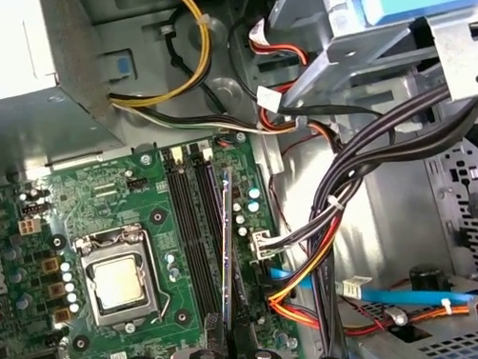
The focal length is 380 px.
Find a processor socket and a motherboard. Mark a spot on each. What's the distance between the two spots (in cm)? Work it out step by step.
Processor socket: at (125, 291), depth ≈ 26.8 cm
Motherboard: at (87, 268), depth ≈ 26.9 cm
Offset across the image ≈ 3.2 cm
Depth offset = 26.9 − 26.8 = 0.1 cm
Total distance = √(offset across the image² + depth offset²) = √(3.2² + 0.1²) = 3.2 cm
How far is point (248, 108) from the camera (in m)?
0.30
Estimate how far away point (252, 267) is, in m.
0.27
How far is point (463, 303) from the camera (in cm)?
22.2
